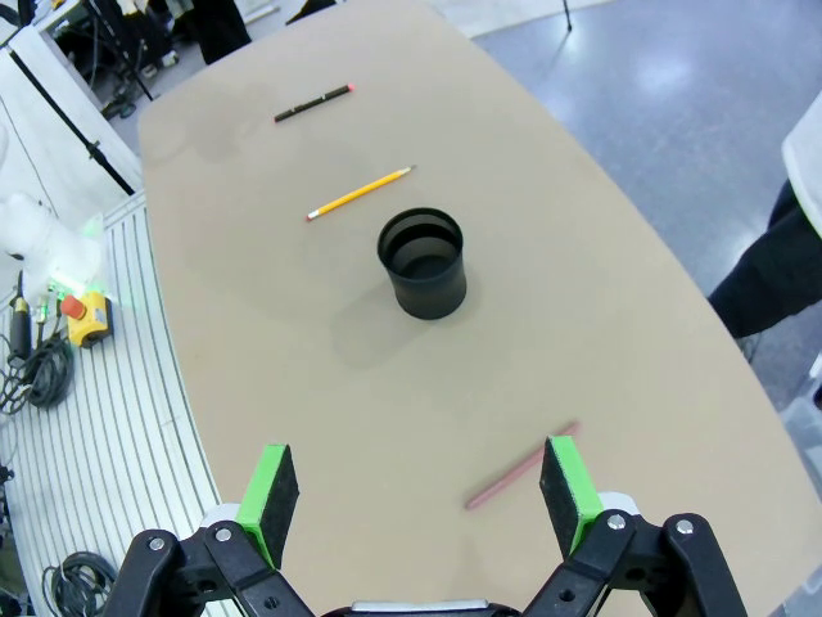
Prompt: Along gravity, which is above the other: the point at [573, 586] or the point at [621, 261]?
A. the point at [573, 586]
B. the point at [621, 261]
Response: A

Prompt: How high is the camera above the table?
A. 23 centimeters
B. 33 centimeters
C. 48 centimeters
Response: C

